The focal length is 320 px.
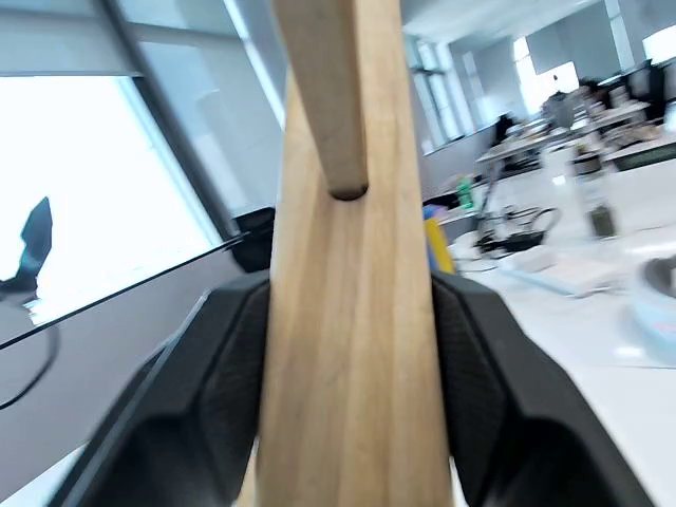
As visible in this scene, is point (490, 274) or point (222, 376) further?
point (490, 274)

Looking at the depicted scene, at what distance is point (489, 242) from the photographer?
89.2 cm

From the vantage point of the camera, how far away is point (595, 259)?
63.1cm

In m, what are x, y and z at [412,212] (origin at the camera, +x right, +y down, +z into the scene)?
(0.019, -0.015, 0.088)

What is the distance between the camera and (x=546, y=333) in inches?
19.14

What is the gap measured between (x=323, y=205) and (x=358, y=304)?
0.100 feet

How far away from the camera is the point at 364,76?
104 mm

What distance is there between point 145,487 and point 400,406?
0.160 feet

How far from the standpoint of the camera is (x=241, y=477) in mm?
68

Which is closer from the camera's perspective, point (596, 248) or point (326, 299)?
point (326, 299)

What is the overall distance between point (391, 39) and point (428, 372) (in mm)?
106

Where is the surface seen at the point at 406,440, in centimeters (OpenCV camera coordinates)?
(1.3, 3.7, 6.9)

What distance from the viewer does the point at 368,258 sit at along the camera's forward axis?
0.083 m

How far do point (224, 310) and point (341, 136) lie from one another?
0.147 ft

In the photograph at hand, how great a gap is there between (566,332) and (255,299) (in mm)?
535

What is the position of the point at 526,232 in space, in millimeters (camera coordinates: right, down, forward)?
(492, -94, 868)

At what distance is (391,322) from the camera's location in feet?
0.251

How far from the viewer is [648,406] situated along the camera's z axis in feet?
1.055

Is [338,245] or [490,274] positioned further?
[490,274]

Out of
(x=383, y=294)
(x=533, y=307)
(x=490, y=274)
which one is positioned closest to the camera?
(x=383, y=294)

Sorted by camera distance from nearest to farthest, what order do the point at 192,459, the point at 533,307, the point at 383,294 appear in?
the point at 192,459, the point at 383,294, the point at 533,307

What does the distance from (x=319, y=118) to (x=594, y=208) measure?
84.5 centimetres

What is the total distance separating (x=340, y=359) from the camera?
75mm
